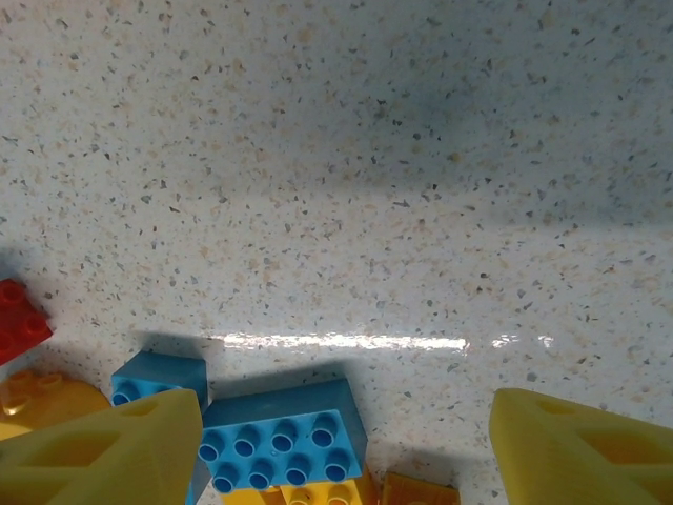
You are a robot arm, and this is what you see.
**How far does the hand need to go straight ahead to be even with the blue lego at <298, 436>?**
41 millimetres.

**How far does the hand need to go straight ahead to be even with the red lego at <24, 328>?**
74 millimetres.

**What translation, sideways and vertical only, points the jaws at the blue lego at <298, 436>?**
Left: 17 millimetres and down: 58 millimetres.

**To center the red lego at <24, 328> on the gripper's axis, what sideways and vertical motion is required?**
Left: 136 millimetres and down: 33 millimetres.

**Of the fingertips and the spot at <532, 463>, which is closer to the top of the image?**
The fingertips.

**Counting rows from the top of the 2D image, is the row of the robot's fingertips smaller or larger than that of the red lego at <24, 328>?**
Larger.

